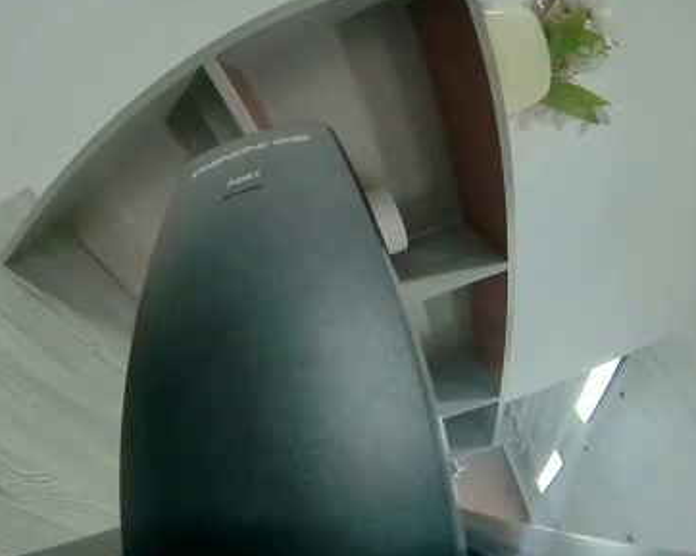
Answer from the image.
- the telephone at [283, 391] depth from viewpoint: 2.6 inches
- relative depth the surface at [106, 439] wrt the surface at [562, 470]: -99.8 inches
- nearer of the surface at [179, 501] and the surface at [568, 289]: The surface at [179, 501]
